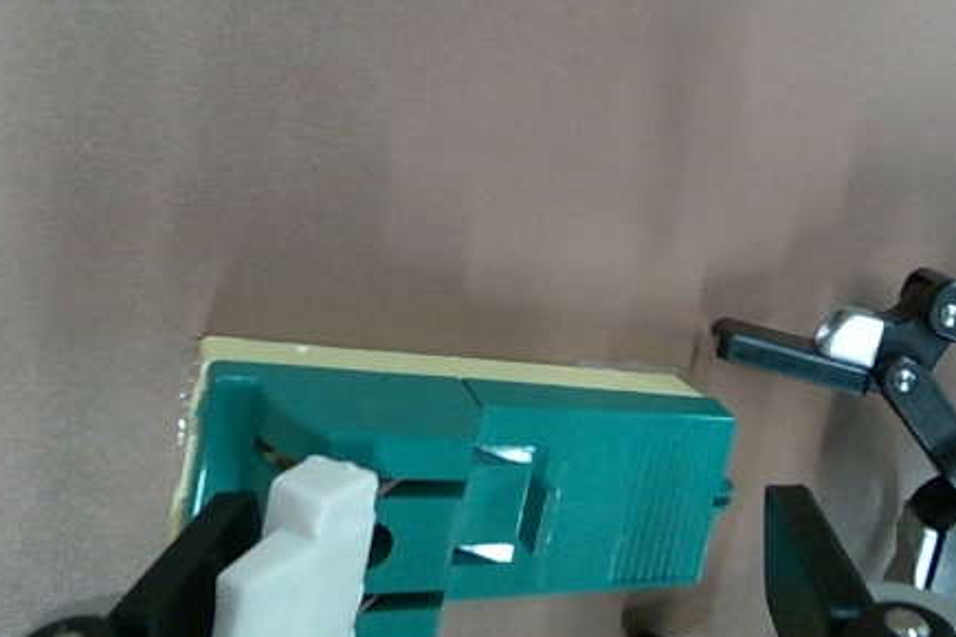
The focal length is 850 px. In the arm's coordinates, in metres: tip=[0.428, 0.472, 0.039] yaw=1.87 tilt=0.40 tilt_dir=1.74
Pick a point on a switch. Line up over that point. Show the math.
Switch: at (499, 486)
Going straight down, the gripper lands at: (499, 478)
Error right in the picture ~ -0.001 m
Error up in the picture ~ -0.002 m
Picture right, in the arm's axes = (cos(yaw), sin(yaw)) = (cos(1.87), sin(1.87)) = (-0.295, 0.956)
Picture up, in the arm's axes = (-sin(yaw), cos(yaw)) = (-0.956, -0.295)
Move = error right * picture right + error up * picture up = -0.001 * (-0.295, 0.956) + (-0.002) * (-0.956, -0.295) = (0.002, 0.000) m
New position = tip + move = (0.428, 0.472) + (0.002, 0.000) = (0.430, 0.472) m
Length of the move = sqrt(0.002**2 + 0.000**2) = 0.002 m
Already lined up (within 0.02 m)? 0.002 < 0.02, so yes
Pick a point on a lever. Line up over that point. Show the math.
Lever: at (295, 585)
Going straight down, the gripper lands at: (499, 478)
Error right in the picture ~ -0.043 m
Error up in the picture ~ 0.008 m (measured parallel to the ground, though from here the point appears below the landing spot)
Picture right, in the arm's axes = (cos(yaw), sin(yaw)) = (cos(1.87), sin(1.87)) = (-0.295, 0.956)
Picture up, in the arm's axes = (-sin(yaw), cos(yaw)) = (-0.956, -0.295)
Move = error right * picture right + error up * picture up = -0.043 * (-0.295, 0.956) + 0.008 * (-0.956, -0.295) = (0.005, -0.043) m
New position = tip + move = (0.428, 0.472) + (0.005, -0.043) = (0.433, 0.429) m
Length of the move = sqrt(0.005**2 + (-0.043)**2) = 0.043 m
Already lined up (within 0.02 m)? 0.043 >= 0.02, so no
